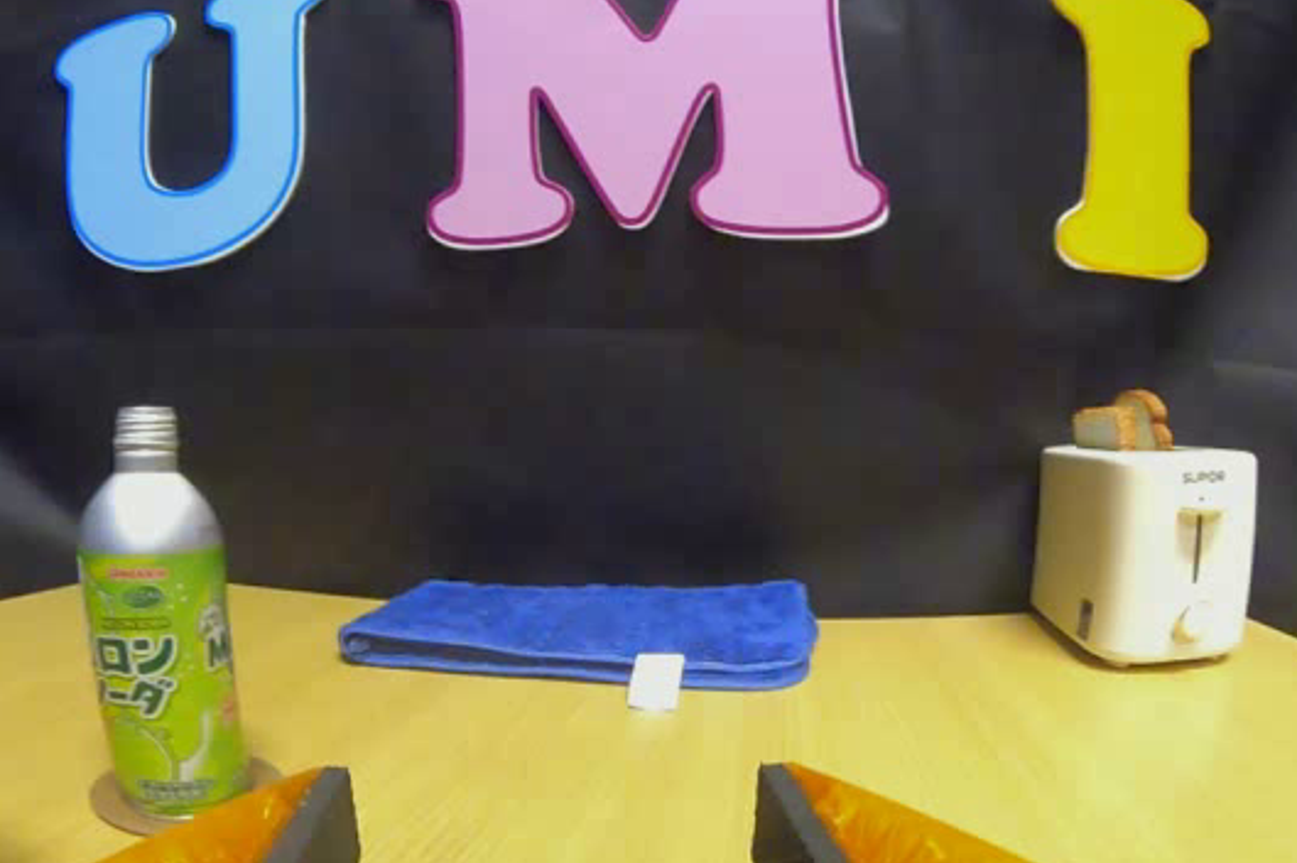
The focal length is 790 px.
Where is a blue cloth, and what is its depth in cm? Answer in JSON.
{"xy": [518, 631], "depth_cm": 59.2}
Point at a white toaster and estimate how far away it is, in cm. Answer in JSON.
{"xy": [1141, 508], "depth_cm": 40.2}
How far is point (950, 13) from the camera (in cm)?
50.3
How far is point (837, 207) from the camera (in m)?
0.58
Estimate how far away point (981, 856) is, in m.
0.09
